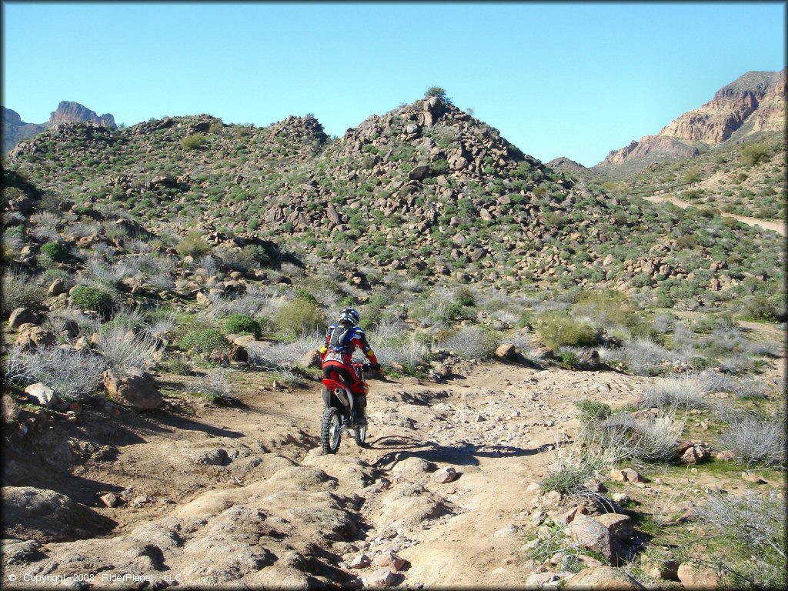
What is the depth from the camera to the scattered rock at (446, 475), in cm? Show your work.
Opposite edges: (433, 480), (456, 470)
Physical span across the line of sight ≈ 28.9 cm
Span in pixels = sqrt((456 - 433)^2 + (480 - 470)^2) = 25 px
Focal length ≈ 510 px
Distance from the camera = focal length * physical span / span in pixels = 510 * 28.9 / 25 = 589.6 cm
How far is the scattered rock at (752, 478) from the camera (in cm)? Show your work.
Opposite edges: (741, 475), (766, 481)
Physical span across the line of sight ≈ 28.1 cm
Span in pixels = sqrt((766 - 741)^2 + (481 - 475)^2) = 26 px
Distance from the camera = focal length * physical span / span in pixels = 510 * 28.1 / 26 = 551.2 cm
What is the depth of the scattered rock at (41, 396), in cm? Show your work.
Opposite edges: (26, 386), (56, 403)
Physical span across the line of sight ≈ 39.3 cm
Span in pixels = sqrt((56 - 26)^2 + (403 - 386)^2) = 34 px
Distance from the camera = focal length * physical span / span in pixels = 510 * 39.3 / 34 = 589.5 cm
